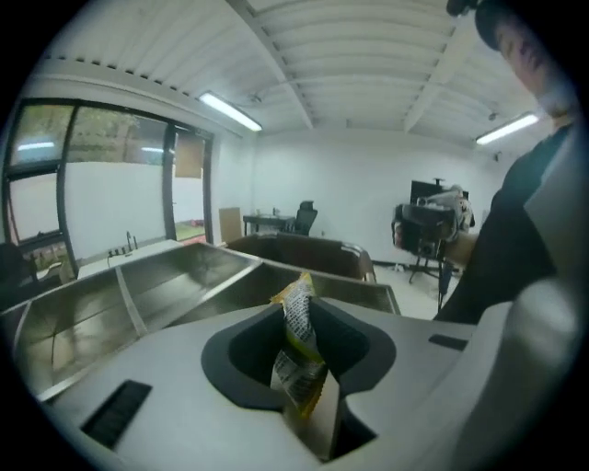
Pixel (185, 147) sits six feet from the camera.
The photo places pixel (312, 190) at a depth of nine feet.
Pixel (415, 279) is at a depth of six feet.
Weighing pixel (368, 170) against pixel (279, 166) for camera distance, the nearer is pixel (368, 170).
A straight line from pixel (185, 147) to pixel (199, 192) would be three feet long.
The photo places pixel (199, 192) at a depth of seven feet.
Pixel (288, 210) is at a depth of nine feet.
